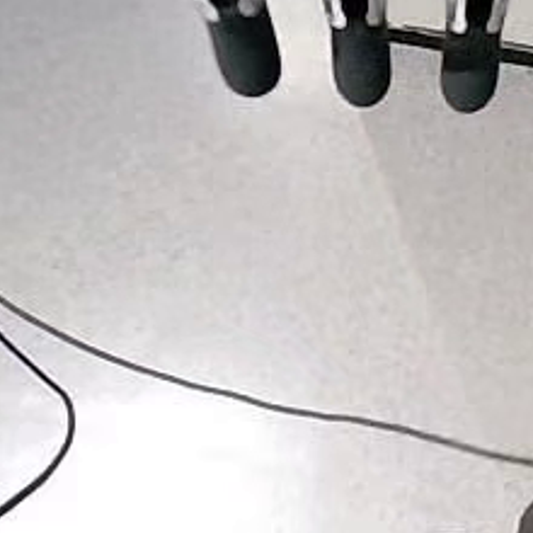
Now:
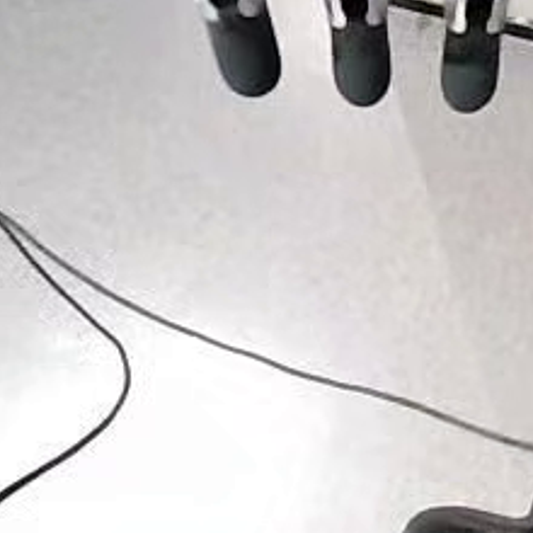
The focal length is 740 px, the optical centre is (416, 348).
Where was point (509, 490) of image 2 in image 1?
[499, 513]
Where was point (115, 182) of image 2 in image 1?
[77, 229]
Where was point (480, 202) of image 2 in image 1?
[453, 224]
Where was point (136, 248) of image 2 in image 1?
[103, 294]
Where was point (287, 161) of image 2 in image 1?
[253, 195]
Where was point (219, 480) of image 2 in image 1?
[203, 529]
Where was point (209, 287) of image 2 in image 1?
[181, 328]
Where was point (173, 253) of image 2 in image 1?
[141, 296]
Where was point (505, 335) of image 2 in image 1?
[488, 356]
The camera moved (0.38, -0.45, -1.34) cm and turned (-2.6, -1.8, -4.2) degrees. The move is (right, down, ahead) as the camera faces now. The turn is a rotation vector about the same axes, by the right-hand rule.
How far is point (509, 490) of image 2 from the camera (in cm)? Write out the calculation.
In image 1: (499, 513)
Lens distortion: small
Corrected for the turn = (499, 513) rotated by (2.6, 1.8, 4.2) degrees = (511, 485)
Shift in y = 485 - 490 = -5 px, too small to triangulate
Depth by eye ~ 54.9 cm
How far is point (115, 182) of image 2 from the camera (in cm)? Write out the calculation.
In image 1: (77, 229)
Lens distortion: small
Corrected for the turn = (77, 229) rotated by (2.6, 1.8, 4.2) degrees = (113, 173)
Shift in y = 173 - 182 = -9 px, too small to triangulate
Depth by eye ~ 59.0 cm
